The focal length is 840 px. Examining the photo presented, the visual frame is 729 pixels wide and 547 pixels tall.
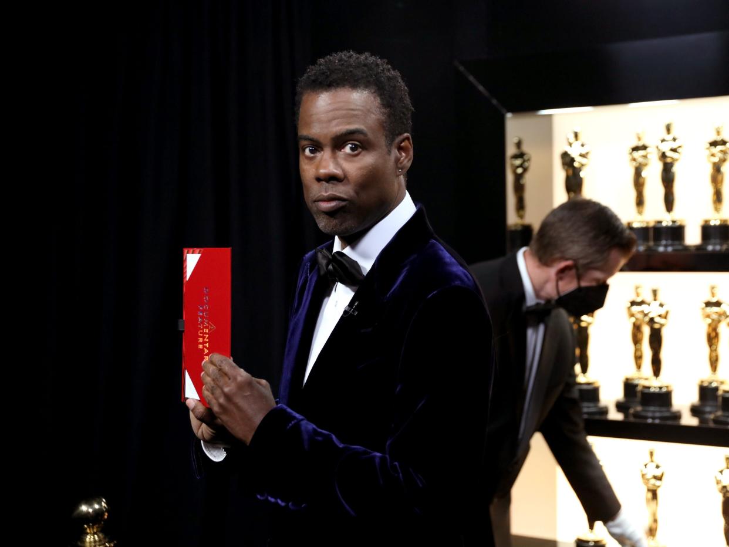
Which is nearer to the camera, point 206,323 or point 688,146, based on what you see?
point 206,323

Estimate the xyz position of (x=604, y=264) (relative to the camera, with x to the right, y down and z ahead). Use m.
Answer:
(0.72, -0.03, 2.52)

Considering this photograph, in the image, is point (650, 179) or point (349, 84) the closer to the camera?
point (349, 84)

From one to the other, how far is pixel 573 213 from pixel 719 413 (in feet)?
2.58

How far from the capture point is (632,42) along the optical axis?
2500mm

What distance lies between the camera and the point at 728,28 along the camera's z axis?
243 cm

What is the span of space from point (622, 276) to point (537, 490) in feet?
2.64

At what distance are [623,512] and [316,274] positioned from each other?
169cm

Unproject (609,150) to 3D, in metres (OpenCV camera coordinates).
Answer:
(0.83, -0.42, 2.86)

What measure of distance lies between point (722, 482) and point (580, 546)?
20.2 inches

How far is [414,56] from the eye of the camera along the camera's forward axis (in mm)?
2748

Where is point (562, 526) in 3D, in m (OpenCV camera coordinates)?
(0.69, 0.88, 2.94)

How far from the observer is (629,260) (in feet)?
8.86

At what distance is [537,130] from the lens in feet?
9.11

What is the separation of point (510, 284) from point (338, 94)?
1.40m

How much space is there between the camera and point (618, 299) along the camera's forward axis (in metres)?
2.90

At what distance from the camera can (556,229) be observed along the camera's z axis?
97.3 inches

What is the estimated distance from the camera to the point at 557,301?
8.41 ft

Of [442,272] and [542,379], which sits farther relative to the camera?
[542,379]

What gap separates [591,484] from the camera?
262 centimetres

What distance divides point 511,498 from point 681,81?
57.4 inches
